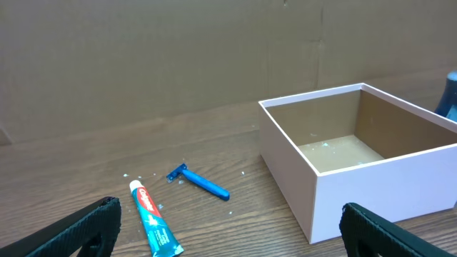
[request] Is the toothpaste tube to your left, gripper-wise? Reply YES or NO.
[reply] YES
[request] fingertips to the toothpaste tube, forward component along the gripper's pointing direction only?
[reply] Roughly 4.2in
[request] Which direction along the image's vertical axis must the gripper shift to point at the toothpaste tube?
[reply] Down
